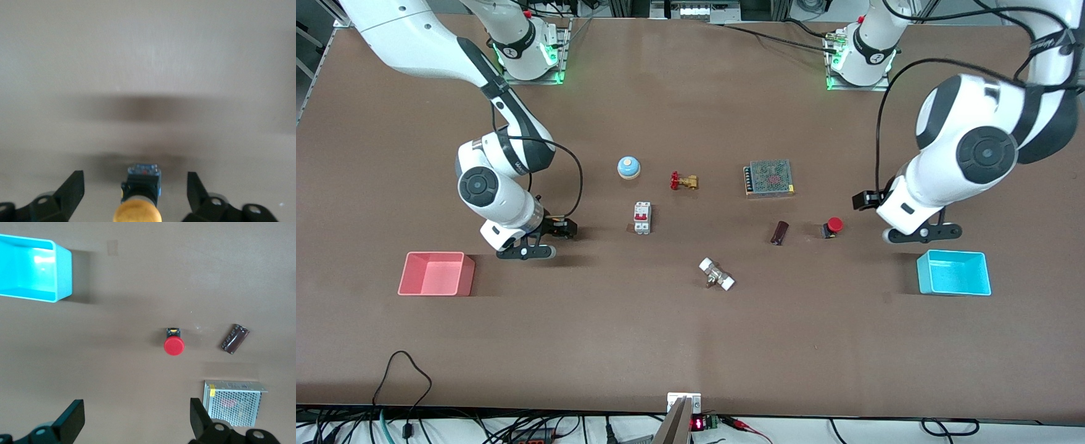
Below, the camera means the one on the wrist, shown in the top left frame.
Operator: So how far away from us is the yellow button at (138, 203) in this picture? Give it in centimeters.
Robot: 13.8 centimeters
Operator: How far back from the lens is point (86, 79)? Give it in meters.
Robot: 0.201 meters
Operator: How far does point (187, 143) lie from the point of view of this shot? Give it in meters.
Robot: 0.207 meters
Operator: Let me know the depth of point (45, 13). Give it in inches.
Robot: 7.6 inches
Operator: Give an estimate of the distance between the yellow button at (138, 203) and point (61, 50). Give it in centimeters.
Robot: 17.6 centimeters
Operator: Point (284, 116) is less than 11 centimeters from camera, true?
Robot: nope
